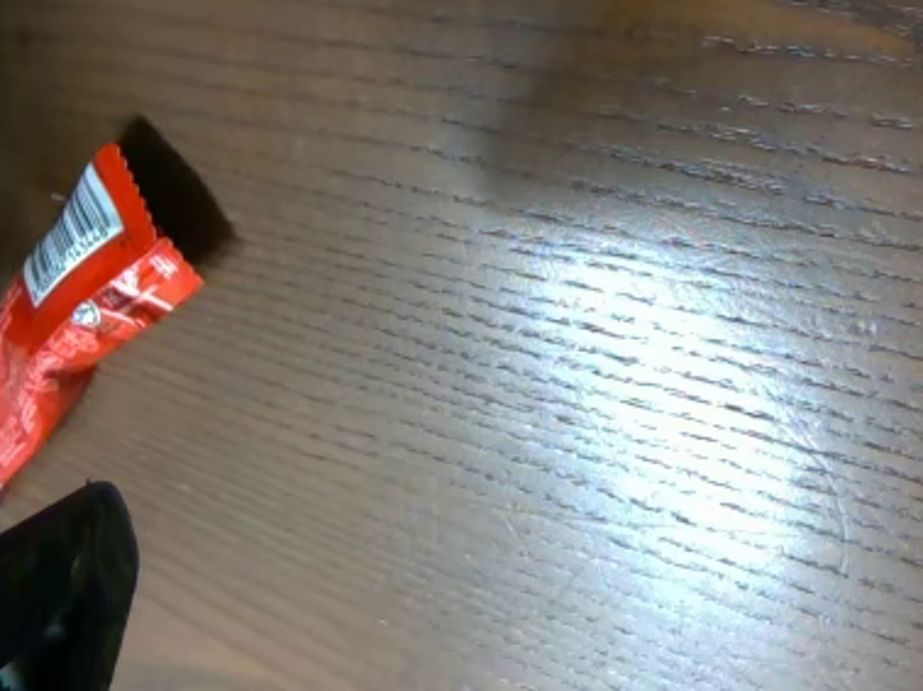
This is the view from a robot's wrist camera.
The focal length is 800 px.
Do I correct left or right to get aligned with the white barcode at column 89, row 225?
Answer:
left
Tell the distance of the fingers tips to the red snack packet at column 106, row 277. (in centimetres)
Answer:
around 11.2 cm
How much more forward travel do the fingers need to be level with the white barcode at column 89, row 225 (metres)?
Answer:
around 0.078 m
